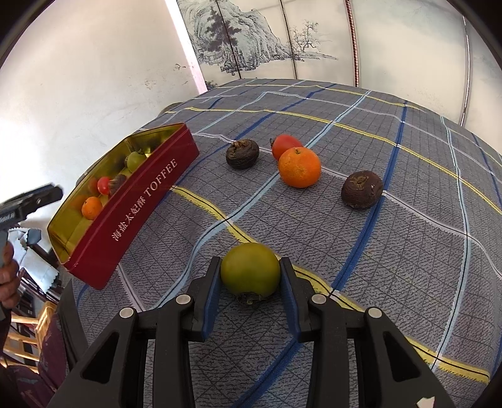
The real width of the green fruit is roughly 35 millimetres.
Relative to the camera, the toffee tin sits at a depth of 183 millimetres.
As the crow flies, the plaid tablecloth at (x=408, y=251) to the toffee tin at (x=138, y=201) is 255 millimetres.
